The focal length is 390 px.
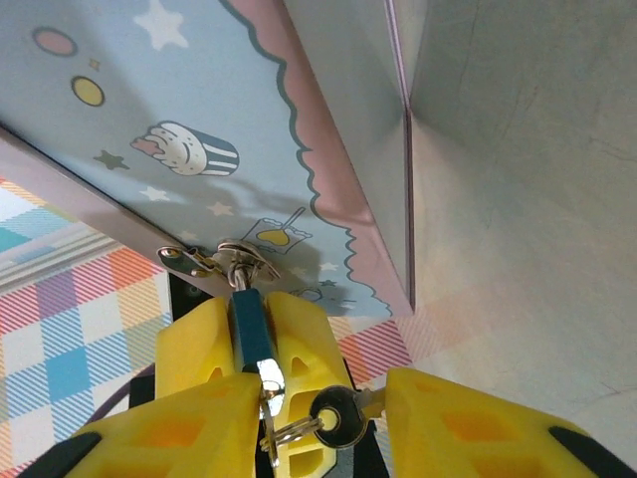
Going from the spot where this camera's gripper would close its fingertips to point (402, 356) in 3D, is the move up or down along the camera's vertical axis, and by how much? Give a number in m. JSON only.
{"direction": "down", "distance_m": 0.178}

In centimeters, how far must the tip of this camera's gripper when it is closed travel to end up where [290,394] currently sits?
1.6

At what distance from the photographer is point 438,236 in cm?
26.5

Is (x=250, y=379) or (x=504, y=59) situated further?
(x=504, y=59)

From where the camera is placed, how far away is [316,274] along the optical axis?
0.402 feet

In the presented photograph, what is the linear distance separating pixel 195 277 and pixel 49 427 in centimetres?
87.6

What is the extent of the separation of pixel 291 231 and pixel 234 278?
0.026 meters

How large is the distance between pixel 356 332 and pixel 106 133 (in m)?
0.709

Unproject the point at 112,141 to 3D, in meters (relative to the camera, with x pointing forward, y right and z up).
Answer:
(0.076, -0.039, 0.019)

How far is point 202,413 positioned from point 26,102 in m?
0.064

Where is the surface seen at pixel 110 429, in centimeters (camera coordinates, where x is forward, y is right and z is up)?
(6.5, -3.4, -3.2)

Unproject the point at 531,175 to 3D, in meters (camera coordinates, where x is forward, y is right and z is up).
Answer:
(0.139, 0.078, 0.023)

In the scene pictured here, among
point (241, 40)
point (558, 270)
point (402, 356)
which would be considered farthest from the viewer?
point (402, 356)

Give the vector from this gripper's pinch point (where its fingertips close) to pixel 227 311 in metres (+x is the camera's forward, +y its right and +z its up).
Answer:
(0.017, -0.026, 0.015)

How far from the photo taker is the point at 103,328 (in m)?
0.810

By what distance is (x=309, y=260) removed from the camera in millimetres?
115

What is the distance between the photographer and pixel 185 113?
69mm

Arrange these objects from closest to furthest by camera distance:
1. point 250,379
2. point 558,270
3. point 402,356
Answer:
point 250,379 < point 558,270 < point 402,356

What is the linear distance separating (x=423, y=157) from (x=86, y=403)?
83.0cm

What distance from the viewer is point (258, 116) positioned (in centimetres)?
7.0

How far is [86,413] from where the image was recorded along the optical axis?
76.1cm

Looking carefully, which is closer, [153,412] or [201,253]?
[153,412]

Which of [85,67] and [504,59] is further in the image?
[504,59]

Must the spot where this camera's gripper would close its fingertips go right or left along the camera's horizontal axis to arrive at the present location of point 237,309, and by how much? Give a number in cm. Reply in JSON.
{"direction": "left", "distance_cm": 2.1}

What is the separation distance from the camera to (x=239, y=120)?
2.78 inches

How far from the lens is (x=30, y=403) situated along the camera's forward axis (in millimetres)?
781

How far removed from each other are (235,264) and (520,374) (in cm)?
18.6
